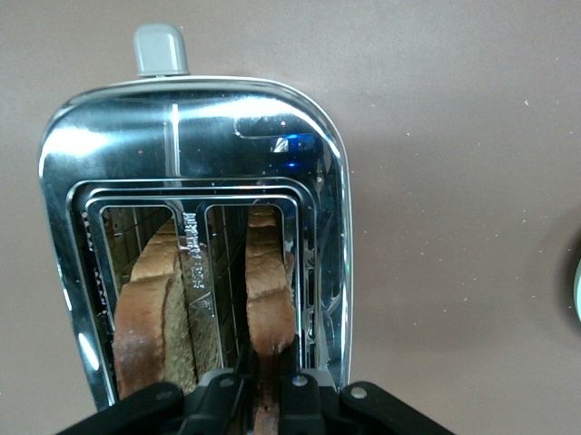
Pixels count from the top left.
point (262,287) ↔ the toaster at (182,136) distance (inches)	2.9
3D distance between point (18,17) and point (33,242) (inches)	8.6
point (174,72) → point (253,176) length (inches)	3.4
farther object (point (420,374) | point (262,287))	point (420,374)
camera range to the toaster at (182,136) (inches)	6.0
point-to-point distance point (312,146)–point (420,374) (inches)	14.1
